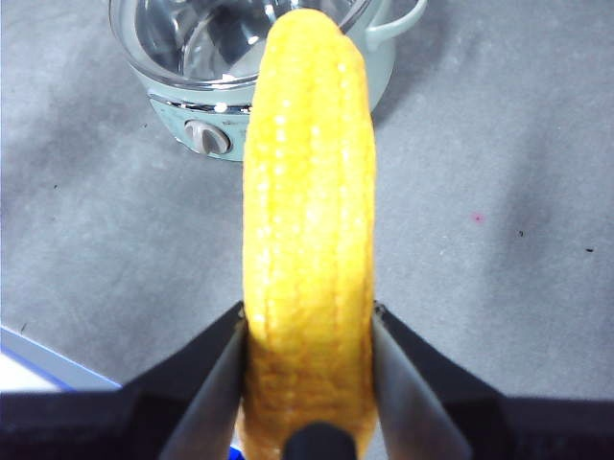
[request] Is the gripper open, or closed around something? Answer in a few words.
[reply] Closed around an object
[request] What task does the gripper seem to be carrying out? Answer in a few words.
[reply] Putting corn in a pot
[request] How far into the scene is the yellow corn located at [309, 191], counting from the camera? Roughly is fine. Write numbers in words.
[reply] Eleven centimetres.
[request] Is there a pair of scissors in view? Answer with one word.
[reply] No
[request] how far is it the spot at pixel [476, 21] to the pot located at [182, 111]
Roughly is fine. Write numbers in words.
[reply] Thirty-three centimetres.
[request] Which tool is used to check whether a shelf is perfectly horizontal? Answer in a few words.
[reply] A spirit level
